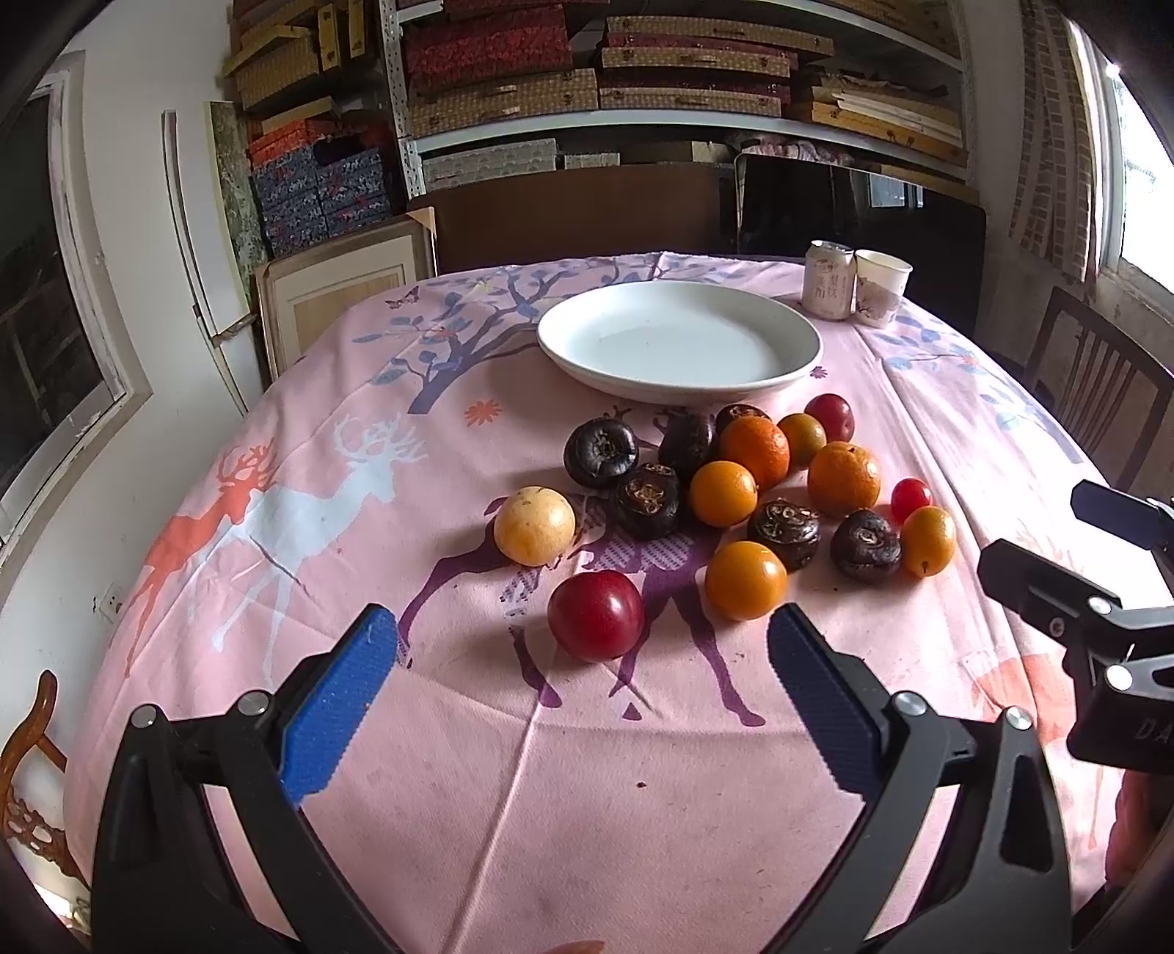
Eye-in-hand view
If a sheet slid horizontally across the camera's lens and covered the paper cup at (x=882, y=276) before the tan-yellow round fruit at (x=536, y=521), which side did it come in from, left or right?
Right
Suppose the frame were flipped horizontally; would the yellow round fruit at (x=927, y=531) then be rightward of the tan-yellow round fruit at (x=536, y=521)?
No
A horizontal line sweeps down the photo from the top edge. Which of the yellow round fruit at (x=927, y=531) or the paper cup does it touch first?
The paper cup
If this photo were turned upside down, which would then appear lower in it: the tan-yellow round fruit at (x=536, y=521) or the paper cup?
The paper cup
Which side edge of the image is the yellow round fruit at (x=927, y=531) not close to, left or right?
Left
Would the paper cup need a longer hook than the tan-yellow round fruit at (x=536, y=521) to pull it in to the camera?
Yes
